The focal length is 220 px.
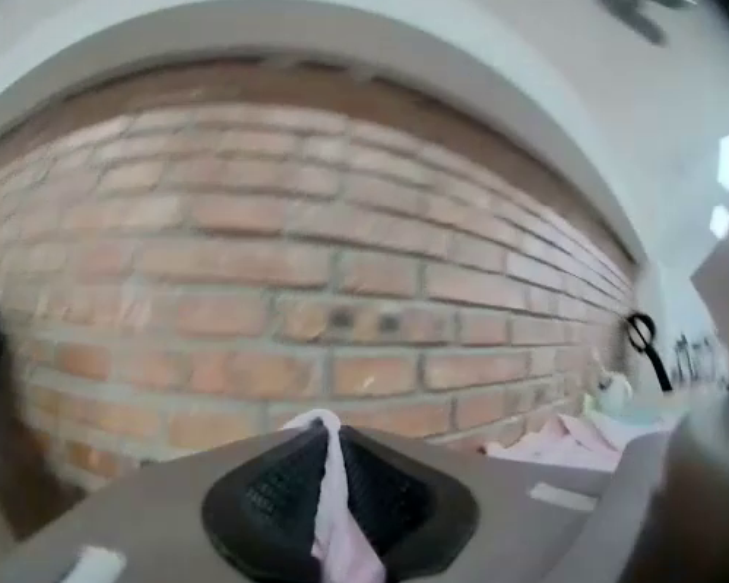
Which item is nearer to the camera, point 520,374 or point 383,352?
point 383,352

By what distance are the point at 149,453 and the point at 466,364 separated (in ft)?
1.389

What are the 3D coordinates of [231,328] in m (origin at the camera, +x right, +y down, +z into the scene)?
(-0.140, 0.037, 0.204)

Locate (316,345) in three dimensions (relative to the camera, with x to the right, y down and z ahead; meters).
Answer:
(-0.052, 0.059, 0.232)

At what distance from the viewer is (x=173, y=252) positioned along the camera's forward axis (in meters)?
0.198

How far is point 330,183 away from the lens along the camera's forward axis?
282mm

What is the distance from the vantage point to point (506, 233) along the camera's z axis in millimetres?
390

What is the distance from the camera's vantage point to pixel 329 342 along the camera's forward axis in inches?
9.36

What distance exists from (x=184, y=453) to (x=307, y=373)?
0.170 m

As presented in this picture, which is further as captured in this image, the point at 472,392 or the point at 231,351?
the point at 472,392

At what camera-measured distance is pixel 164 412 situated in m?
0.154

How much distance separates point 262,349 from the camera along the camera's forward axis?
21.0 centimetres

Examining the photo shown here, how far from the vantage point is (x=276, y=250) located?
0.787 feet

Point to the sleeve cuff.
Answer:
(338,534)

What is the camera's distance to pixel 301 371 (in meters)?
0.220

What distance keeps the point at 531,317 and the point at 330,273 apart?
37.9cm

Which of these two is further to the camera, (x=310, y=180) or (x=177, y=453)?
(x=310, y=180)

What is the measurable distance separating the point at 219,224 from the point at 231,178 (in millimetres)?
68
